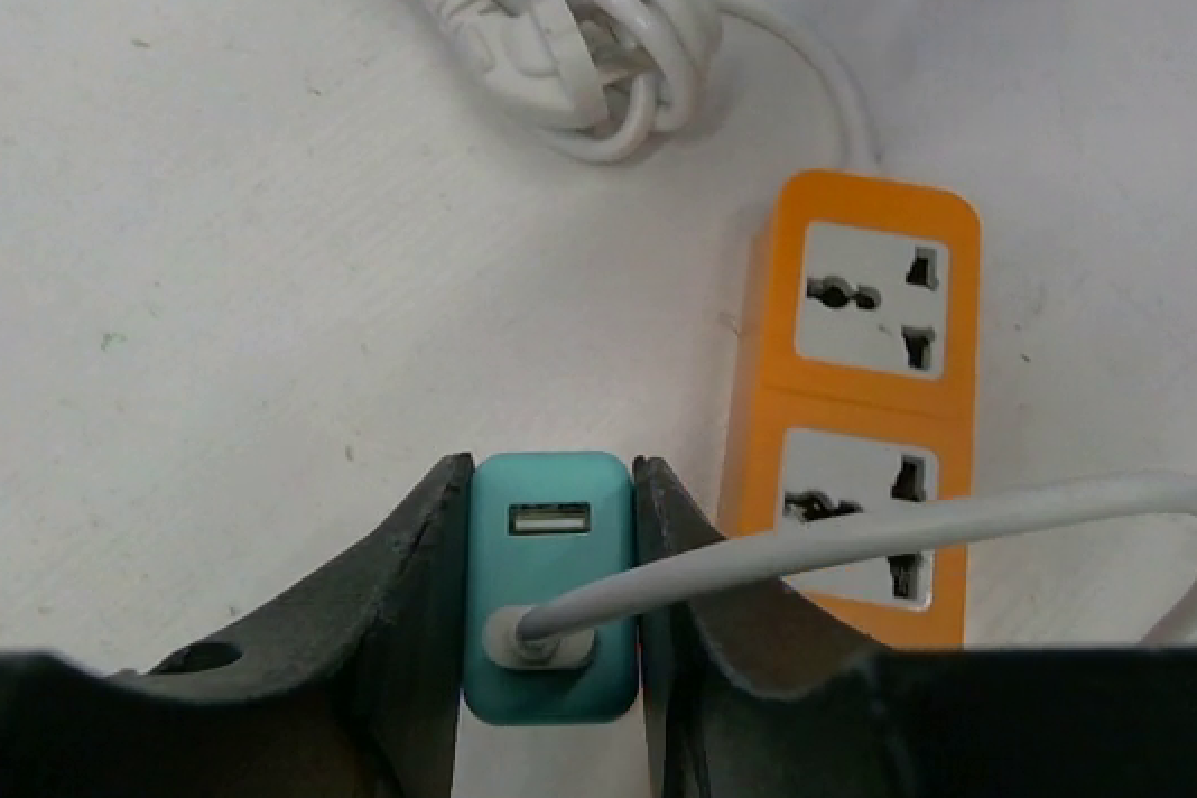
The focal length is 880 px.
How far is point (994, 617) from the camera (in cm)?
20.6
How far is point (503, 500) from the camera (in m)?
0.127
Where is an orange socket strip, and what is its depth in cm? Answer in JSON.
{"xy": [864, 388], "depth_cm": 19.1}
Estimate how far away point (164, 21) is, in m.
0.252
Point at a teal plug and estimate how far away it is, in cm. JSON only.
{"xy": [552, 568], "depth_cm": 12.3}
